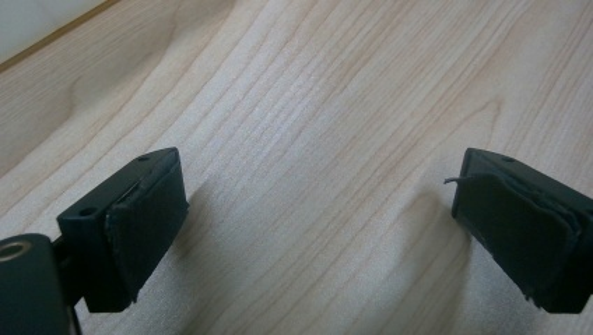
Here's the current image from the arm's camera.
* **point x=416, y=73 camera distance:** 12.2 centimetres.
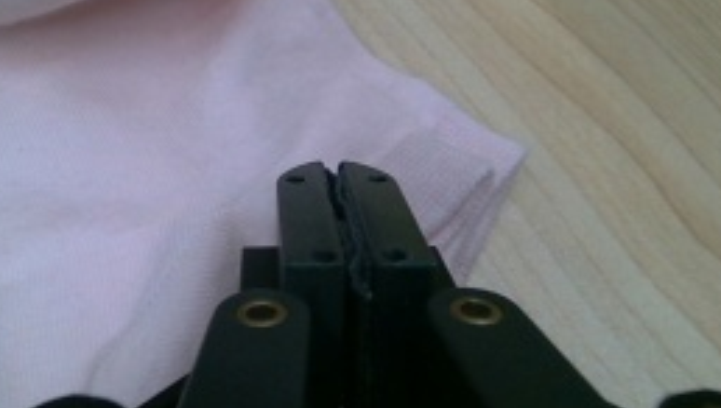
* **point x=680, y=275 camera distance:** 13.5 centimetres.
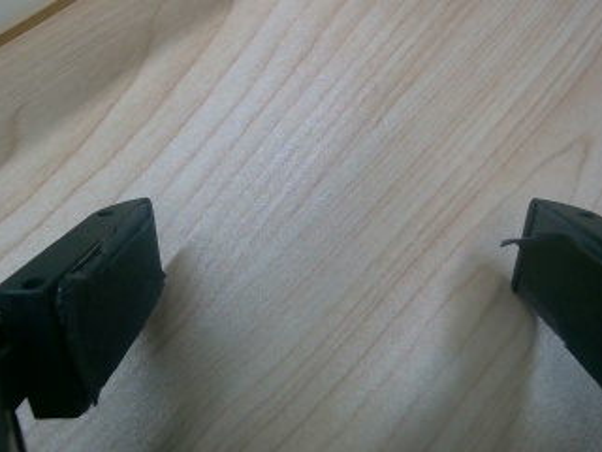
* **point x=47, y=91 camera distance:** 12.4 centimetres.
